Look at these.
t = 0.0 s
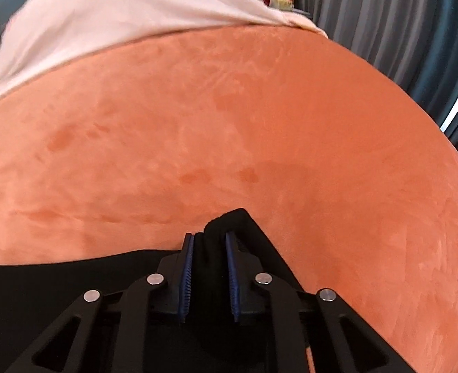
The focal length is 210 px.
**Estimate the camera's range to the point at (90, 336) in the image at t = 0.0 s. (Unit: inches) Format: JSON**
{"result_in": 1.6}

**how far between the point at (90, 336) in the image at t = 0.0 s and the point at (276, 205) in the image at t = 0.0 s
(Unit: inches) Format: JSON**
{"result_in": 6.8}

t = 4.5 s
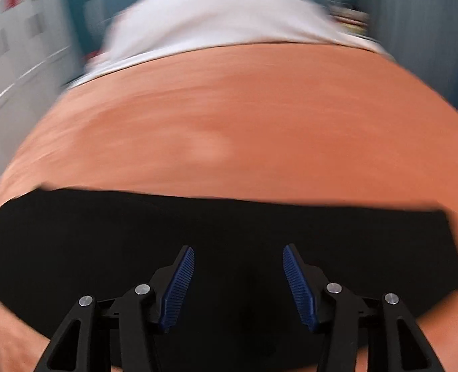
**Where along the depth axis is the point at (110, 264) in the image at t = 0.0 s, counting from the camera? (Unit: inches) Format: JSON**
{"result_in": 5.4}

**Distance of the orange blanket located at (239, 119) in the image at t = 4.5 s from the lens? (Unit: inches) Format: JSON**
{"result_in": 12.7}

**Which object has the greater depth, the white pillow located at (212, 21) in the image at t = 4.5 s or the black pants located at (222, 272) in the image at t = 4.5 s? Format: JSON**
{"result": "white pillow"}

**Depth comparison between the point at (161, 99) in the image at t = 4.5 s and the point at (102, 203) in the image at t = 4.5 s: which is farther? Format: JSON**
{"result": "point at (161, 99) in the image at t = 4.5 s"}

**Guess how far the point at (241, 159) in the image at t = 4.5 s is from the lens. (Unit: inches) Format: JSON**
{"result_in": 10.3}

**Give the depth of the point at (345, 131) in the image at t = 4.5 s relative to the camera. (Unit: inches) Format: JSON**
{"result_in": 11.0}

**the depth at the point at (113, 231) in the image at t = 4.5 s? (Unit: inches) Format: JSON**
{"result_in": 7.9}

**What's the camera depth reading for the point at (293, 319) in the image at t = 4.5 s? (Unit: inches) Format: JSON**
{"result_in": 5.2}

